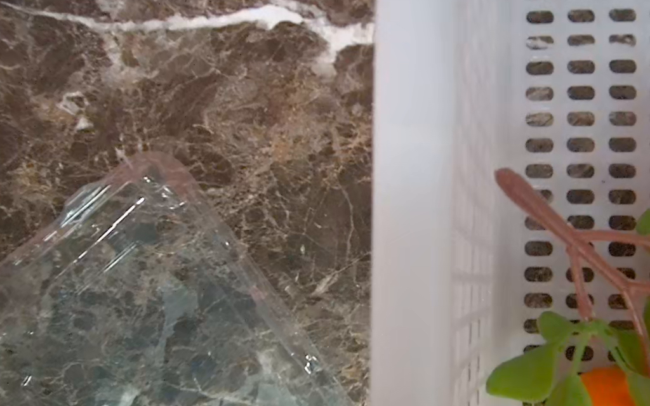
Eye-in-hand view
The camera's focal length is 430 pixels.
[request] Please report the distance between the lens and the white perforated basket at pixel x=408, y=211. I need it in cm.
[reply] About 6.7 centimetres.
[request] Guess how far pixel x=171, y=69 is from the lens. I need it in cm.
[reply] About 21.0 centimetres.
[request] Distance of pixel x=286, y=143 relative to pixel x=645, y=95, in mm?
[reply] About 148 millimetres.
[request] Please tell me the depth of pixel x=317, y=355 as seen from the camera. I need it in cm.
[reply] About 17.6 centimetres.
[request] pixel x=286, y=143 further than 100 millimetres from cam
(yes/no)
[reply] Yes.
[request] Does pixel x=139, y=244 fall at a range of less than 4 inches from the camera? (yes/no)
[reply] No.
